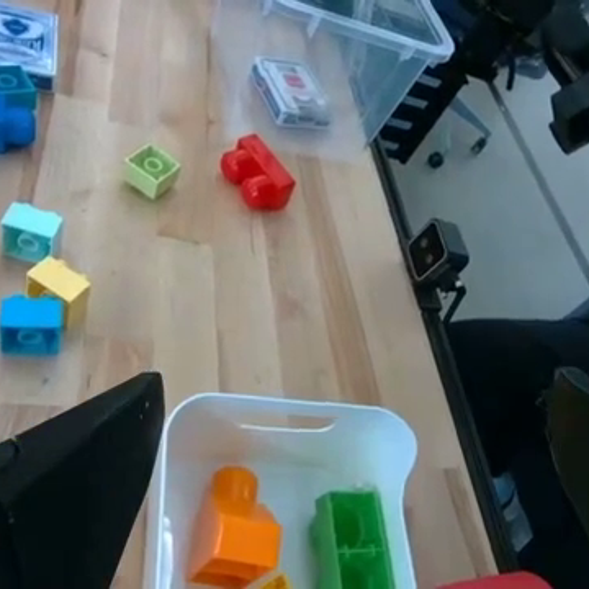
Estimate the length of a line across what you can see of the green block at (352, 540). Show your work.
Physical span ≈ 4.2 cm
Edges: (311, 545), (384, 537)
Span in pixels = √((384 - 311)² + (545 - 537)²) = 73 px
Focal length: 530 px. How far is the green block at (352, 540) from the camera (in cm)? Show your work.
Distance from the camera = focal length · physical span / span in pixels = 530 · 4.2 / 73 = 30.5 cm
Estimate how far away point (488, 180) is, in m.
2.502
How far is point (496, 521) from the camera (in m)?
0.381
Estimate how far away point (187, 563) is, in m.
0.265
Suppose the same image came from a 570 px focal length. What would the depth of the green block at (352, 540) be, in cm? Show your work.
Distance from the camera = focal length · physical span / span in pixels = 570 · 4.2 / 73 = 32.8 cm
